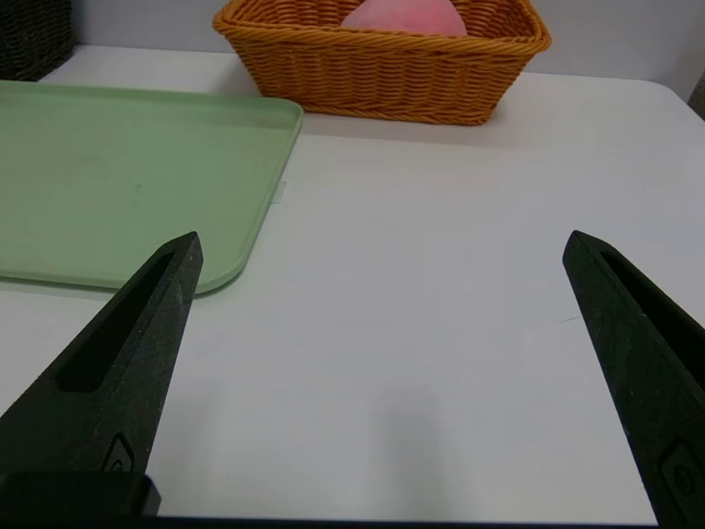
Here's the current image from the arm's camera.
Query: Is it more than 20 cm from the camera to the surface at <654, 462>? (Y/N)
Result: N
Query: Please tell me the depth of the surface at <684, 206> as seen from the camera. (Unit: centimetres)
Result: about 37.1 cm
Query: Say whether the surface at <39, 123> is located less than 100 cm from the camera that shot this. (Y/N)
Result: Y
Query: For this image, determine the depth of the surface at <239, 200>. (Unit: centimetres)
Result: about 35.4 cm
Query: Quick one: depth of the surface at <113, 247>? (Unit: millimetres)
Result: about 308 mm
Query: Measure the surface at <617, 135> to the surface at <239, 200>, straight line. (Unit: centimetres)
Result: about 36.3 cm
